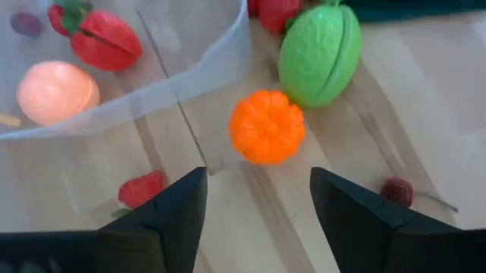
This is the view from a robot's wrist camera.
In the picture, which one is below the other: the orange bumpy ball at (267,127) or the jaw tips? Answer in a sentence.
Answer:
The jaw tips appear below the orange bumpy ball at (267,127) in the picture.
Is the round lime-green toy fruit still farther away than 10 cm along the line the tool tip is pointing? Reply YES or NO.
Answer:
NO
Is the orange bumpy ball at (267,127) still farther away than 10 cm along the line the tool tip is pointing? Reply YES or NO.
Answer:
NO
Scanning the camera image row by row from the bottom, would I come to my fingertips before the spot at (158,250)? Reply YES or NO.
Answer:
NO.
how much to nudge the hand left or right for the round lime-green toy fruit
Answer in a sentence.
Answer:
The side-to-side move that centers the gripper on the round lime-green toy fruit is 4 cm right.
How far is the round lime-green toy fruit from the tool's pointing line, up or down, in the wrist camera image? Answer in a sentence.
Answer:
Measured in the wrist cam image, the round lime-green toy fruit's vertical distance from the end effector's aim line is 5 cm up.
